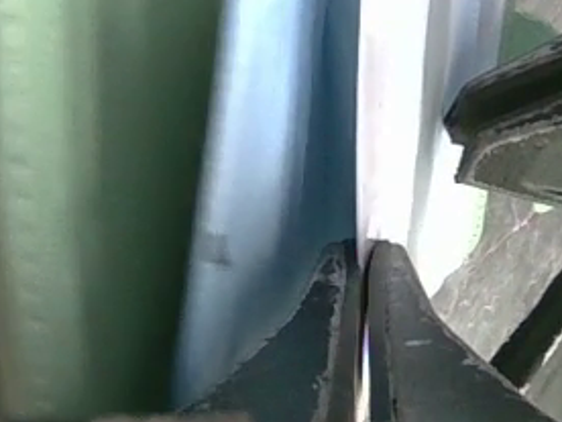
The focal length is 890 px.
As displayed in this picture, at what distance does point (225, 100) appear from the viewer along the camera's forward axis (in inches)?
4.87

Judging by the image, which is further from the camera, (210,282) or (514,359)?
(514,359)

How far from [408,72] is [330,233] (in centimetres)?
3.3

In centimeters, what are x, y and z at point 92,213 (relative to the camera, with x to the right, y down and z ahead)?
(-2.3, 0.0, 11.5)

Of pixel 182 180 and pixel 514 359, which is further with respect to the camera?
pixel 514 359

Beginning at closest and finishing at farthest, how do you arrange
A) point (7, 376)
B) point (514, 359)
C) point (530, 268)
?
point (7, 376) < point (530, 268) < point (514, 359)

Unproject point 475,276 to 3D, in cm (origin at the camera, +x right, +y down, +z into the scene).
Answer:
(5.4, 1.8, 24.2)

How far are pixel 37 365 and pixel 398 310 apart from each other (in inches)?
1.80

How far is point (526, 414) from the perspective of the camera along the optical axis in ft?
0.249

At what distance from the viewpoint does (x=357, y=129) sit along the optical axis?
150 millimetres

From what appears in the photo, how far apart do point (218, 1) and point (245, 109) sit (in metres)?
0.016

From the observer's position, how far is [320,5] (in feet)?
0.463

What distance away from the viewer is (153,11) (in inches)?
4.54

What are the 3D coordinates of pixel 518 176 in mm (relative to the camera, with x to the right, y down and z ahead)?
(45, -7, 164)

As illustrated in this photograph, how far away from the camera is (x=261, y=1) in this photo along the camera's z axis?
0.408 ft

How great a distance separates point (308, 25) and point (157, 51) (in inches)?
1.19

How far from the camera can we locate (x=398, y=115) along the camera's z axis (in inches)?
6.35

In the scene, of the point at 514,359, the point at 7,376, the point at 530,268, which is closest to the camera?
the point at 7,376

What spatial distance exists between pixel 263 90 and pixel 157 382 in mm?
46

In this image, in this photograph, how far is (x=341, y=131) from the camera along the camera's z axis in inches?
5.95

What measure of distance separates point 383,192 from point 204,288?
0.047 m

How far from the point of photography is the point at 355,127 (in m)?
0.150
